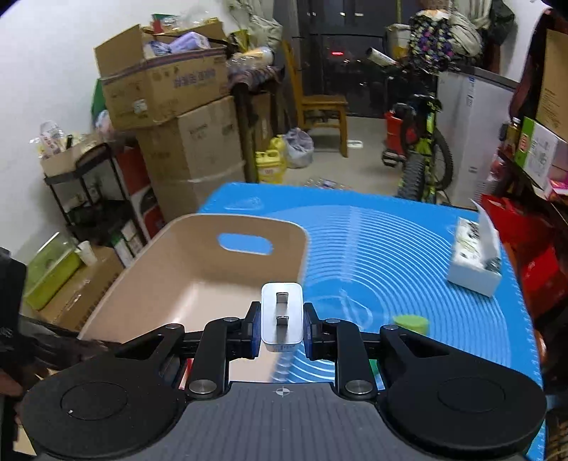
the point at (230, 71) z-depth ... 100.1 cm
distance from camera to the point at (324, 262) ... 42.9 cm
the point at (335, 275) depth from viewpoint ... 40.6 cm
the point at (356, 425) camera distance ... 4.5 cm
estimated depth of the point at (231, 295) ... 38.9 cm
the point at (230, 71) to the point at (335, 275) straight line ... 108.9 cm
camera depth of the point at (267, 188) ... 63.5 cm
